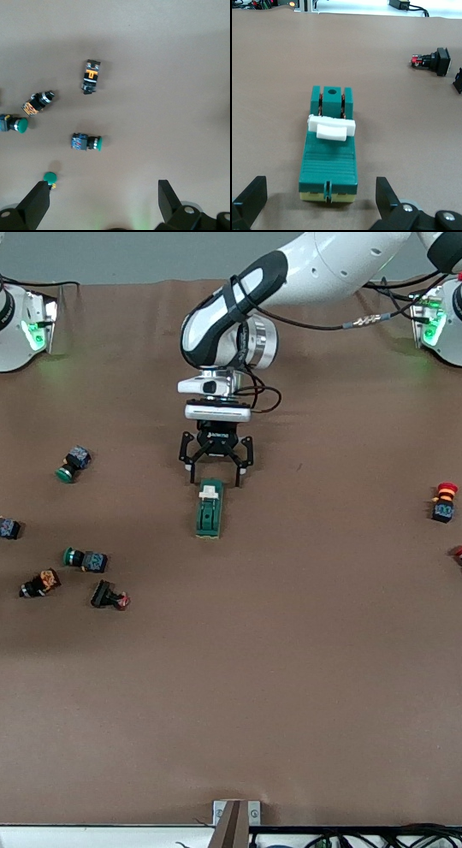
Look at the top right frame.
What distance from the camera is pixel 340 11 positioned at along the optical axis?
65.9 cm

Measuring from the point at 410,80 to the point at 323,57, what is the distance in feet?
0.54

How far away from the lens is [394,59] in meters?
0.38

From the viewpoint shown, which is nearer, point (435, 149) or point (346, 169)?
point (346, 169)

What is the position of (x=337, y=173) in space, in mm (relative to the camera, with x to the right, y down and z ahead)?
(-7, 44, 139)

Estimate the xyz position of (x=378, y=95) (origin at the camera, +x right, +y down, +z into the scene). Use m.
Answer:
(0.045, -0.028, 0.276)

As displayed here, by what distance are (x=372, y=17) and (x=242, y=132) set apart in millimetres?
579

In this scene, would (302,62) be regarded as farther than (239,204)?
Yes

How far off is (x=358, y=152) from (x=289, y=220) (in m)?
0.09

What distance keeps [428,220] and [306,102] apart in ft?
0.62

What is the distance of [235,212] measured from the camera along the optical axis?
0.10 meters

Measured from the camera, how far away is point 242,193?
0.12 m

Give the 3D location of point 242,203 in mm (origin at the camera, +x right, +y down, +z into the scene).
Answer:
(-65, 55, 109)

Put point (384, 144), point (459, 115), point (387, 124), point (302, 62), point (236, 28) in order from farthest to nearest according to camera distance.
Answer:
1. point (236, 28)
2. point (302, 62)
3. point (459, 115)
4. point (387, 124)
5. point (384, 144)

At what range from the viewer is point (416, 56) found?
0.35 meters

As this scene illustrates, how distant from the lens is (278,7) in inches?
24.66

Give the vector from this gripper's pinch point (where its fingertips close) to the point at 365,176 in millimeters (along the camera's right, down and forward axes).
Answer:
(40, -7, 10)

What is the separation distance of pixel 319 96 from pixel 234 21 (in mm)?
468

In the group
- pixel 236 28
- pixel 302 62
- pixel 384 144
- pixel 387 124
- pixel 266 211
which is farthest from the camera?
pixel 236 28

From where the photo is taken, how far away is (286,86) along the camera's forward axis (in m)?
0.27

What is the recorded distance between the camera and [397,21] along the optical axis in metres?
0.60

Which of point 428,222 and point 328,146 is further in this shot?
point 328,146

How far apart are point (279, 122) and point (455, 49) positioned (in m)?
0.44

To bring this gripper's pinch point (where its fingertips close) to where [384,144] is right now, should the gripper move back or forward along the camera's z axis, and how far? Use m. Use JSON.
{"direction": "forward", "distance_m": 0.042}

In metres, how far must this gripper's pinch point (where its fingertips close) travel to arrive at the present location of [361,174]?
0.04

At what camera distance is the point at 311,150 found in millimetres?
151

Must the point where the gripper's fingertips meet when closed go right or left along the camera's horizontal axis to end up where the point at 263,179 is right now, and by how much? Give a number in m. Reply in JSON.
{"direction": "left", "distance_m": 0.043}
